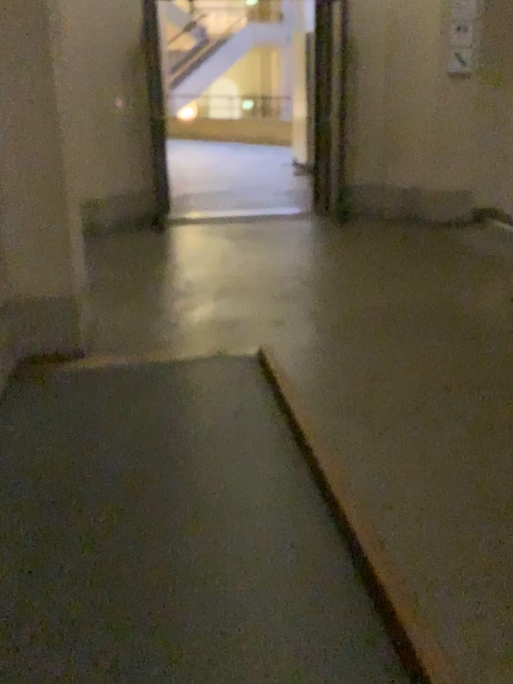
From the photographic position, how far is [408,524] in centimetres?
260

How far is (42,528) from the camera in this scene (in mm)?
2322

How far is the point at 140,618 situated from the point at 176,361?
2.20m

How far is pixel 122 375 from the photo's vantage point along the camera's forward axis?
12.3 feet

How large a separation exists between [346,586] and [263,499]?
55cm

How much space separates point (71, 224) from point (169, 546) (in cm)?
233

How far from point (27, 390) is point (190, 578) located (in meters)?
1.84

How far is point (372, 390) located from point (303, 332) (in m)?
0.86

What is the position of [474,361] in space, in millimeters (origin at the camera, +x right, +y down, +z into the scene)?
(1120, 101, 3987)

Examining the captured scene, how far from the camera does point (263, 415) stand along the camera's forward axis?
10.4ft

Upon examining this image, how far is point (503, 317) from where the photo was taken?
4611 millimetres

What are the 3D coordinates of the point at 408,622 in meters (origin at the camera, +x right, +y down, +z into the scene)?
(0.33, 0.60, 1.69)

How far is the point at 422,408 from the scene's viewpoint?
136 inches

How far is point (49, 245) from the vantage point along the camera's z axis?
402cm

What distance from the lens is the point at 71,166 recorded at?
4.44 metres

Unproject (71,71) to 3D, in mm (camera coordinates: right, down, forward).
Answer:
(-1082, -1581, 4527)

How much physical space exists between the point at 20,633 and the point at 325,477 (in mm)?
984

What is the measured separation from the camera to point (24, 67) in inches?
146
